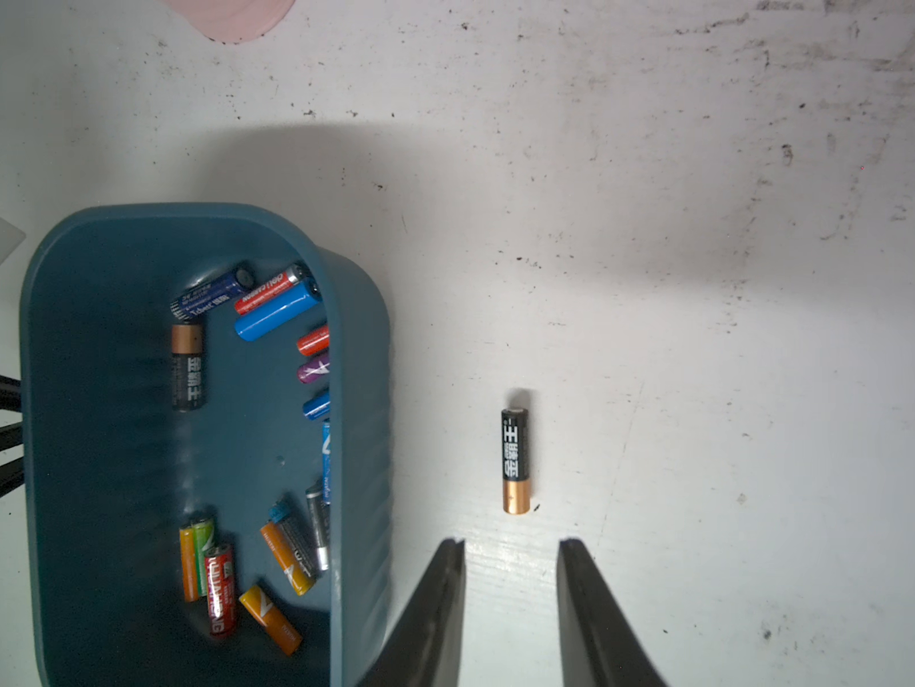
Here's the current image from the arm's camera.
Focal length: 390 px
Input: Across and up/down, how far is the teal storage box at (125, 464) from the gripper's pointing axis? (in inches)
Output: left: 8.2 inches, down: 2.5 inches
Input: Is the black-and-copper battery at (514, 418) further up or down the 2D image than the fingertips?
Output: up
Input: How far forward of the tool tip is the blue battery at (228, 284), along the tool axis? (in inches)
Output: about 5.5 inches
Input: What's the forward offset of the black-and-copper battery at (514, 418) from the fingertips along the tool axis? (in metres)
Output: about 0.091 metres
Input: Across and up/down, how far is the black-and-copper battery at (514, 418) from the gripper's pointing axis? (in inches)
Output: right: 0.2 inches, down: 1.1 inches
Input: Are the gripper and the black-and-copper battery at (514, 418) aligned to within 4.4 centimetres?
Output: yes
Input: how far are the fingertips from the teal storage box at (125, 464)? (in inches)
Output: about 9.4 inches
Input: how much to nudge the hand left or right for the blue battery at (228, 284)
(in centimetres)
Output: left: 15.2 centimetres
